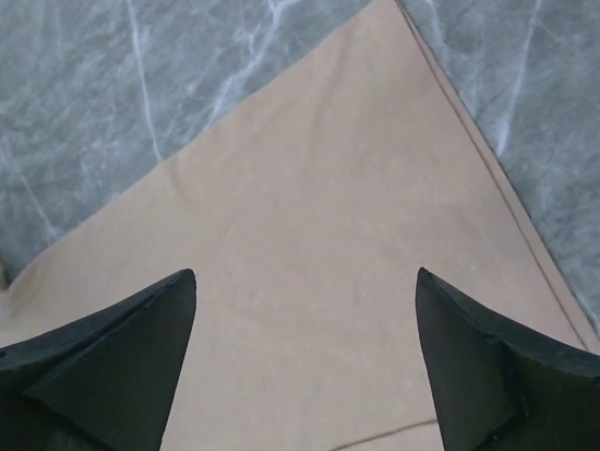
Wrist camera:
Estimate how far the surface at (475, 245) lies from the surface at (244, 203) in the physical scene. Round it. Tell me briefly. Answer: About 0.16 m apart.
Could you estimate how far the surface at (475, 245) is from the camera? Round it. Tell me briefly. Answer: 0.27 m from the camera.
What's the camera depth reading for the surface at (565, 417)? Round it. Tell me briefly. Answer: I'd estimate 0.06 m.
Between the surface at (244, 203) and the surface at (476, 115), which is nearer the lens? Tell me briefly. Answer: Pretty sure it's the surface at (476, 115).
Tell me if the surface at (463, 416) is nearer to the camera than 0.055 m. True or false? Answer: False
